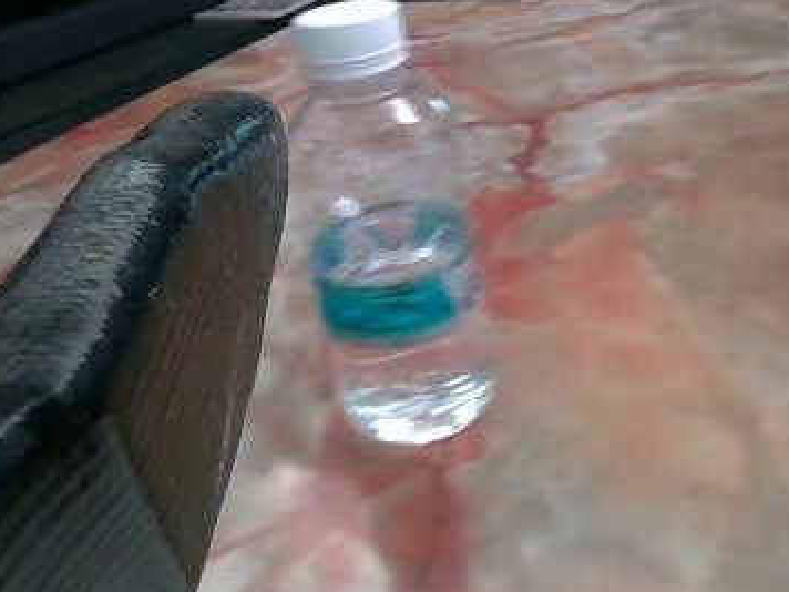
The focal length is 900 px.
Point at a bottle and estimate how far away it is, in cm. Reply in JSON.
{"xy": [375, 147], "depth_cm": 25.0}
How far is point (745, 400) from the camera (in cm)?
28.4
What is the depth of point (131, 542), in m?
0.07
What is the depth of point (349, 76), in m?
0.24
